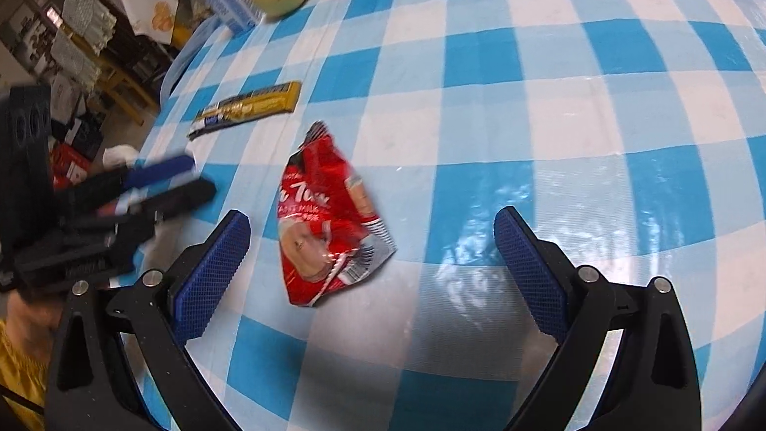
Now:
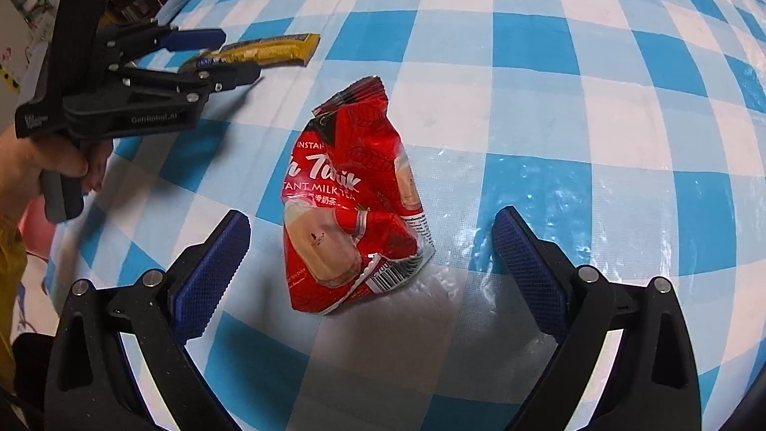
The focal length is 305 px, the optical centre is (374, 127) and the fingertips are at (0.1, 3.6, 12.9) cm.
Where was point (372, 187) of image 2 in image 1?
[336, 202]
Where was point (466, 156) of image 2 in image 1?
[420, 170]
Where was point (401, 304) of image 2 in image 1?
[370, 293]
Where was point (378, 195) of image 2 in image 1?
[342, 208]
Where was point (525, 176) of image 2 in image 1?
[470, 180]
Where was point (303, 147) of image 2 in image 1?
[288, 178]
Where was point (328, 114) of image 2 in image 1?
[300, 151]
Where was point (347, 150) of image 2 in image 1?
[314, 177]
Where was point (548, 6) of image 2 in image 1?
[497, 18]
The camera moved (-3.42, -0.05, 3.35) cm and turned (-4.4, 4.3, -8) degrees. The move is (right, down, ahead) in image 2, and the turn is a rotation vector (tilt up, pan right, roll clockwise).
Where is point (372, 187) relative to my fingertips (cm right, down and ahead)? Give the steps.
Match in image 1: (336, 202)
Lens distortion: small
With the camera's turn undone = (336, 202) rotated by (4.4, -4.3, 8) degrees = (305, 171)
Disparity in x = 305 − 372 = -67 px
Pixels from centre = 305 − 374 = -69 px
Depth = (focal length × move right − pixels from centre × move ahead) / disparity = (305 × (-3.42) − (-69) × 3.35) / (-67) = (-1043.1 − (-231.15)) / (-67) = -811.95 / (-67) = 12.1 cm
Right of the camera = (x − centre x) × depth / focal length = (372 − 374) × 12.1 / 305 = -0.1 cm
Down from the camera = (y − centre y) × depth / focal length = (187 − 127) × 12.1 / 305 = 2.4 cm
Offset = (right, down, depth) − fingertips = (-0.1, 2.4, 12.1) − (0.1, 3.6, 12.9) = (-0.2, -1.2, -0.8) cm
Between the fingers? maybe
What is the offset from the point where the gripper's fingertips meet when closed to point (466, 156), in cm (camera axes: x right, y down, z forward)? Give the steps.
Match in image 1: (420, 170)
Lens distortion: small
With the camera's turn undone = (420, 170) rotated by (4.4, -4.3, 8) degrees = (392, 150)
Disparity in x = 392 − 466 = -74 px
Pixels from centre = 392 − 374 = 18 px
Depth = (focal length × move right − pixels from centre × move ahead) / disparity = (305 × (-3.42) − 18 × 3.35) / (-74) = (-1043.1 − 60.3) / (-74) = -1103.4 / (-74) = 14.9 cm
Right of the camera ≈ 4.7 cm
Down from the camera ≈ 1.5 cm
Offset = (right, down, depth) − fingertips = (4.7, 1.5, 14.9) − (0.1, 3.6, 12.9) = (4.6, -2.1, 2.0) cm
Between the fingers? no
